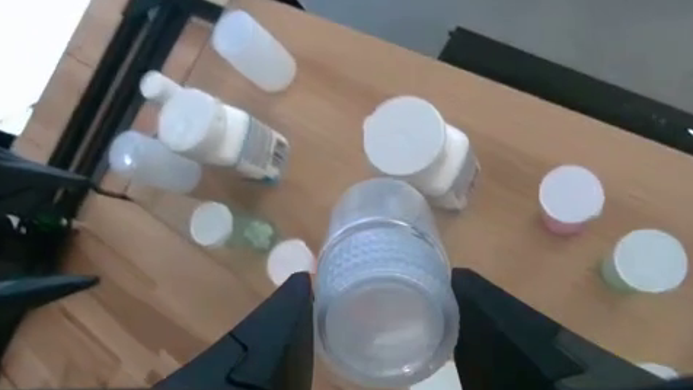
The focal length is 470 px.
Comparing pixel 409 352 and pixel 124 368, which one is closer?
pixel 409 352

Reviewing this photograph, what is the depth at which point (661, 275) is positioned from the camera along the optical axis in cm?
19.2

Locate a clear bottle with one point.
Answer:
(383,281)

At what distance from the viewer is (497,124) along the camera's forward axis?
11.54 inches

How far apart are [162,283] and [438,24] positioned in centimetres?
114.5

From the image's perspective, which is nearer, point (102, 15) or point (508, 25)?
point (102, 15)

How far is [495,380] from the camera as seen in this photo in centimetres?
7.6

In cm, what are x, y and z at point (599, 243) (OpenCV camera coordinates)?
(13.8, 2.7, 25.9)

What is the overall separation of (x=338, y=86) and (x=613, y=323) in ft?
0.739

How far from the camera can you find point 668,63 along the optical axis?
3.757 ft

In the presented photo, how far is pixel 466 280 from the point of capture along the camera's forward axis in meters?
0.100

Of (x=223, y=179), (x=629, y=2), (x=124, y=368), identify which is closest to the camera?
(x=223, y=179)

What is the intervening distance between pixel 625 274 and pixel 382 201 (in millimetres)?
136

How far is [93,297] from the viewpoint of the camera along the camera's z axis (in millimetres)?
571

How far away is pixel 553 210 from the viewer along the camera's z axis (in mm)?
213

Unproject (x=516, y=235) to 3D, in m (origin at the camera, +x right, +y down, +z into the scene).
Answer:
(0.099, 0.023, 0.275)

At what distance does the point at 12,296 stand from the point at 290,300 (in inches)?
9.90

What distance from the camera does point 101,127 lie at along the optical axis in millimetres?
616
